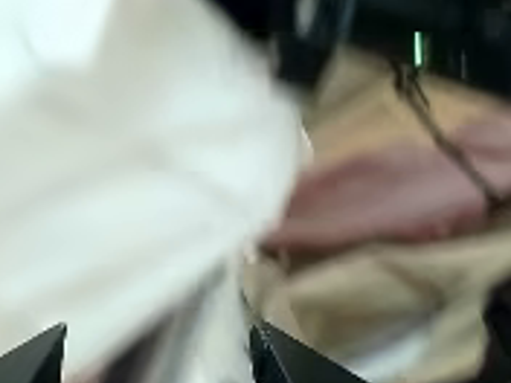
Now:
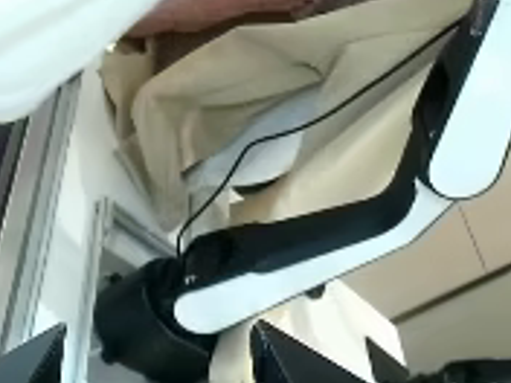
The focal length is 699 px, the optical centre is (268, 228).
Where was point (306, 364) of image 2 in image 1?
on the gripper
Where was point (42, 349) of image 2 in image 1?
on the gripper
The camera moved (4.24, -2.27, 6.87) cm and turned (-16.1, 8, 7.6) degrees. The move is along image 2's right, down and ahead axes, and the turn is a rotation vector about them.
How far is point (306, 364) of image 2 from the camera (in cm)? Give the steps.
Same point in image 1: it moves with the camera, so can't triangulate
Depth by eye ~ 13.6 cm
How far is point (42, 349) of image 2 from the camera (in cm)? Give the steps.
Same point in image 1: it moves with the camera, so can't triangulate
Depth by eye ~ 14.1 cm
